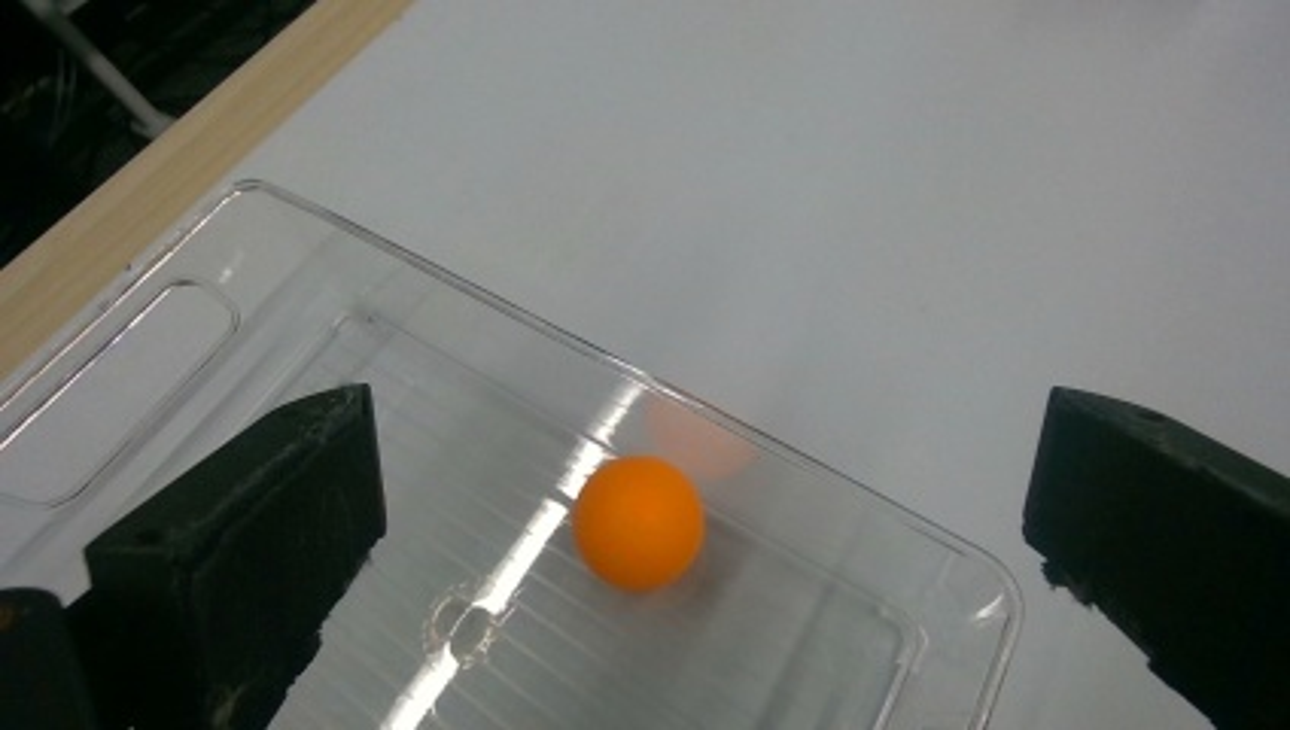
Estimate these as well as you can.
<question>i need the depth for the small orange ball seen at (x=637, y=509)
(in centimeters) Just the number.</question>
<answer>18.8</answer>
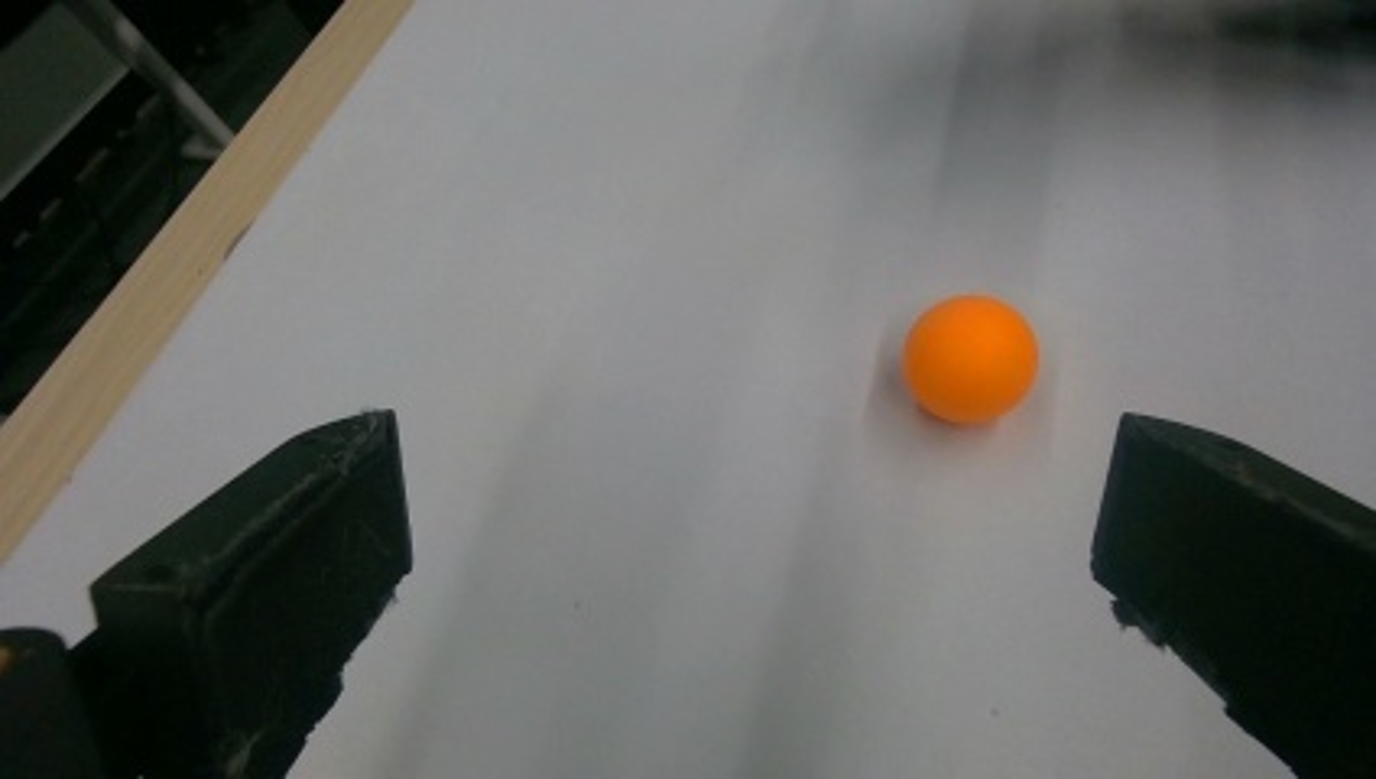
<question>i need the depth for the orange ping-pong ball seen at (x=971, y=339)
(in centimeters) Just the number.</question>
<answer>21.0</answer>
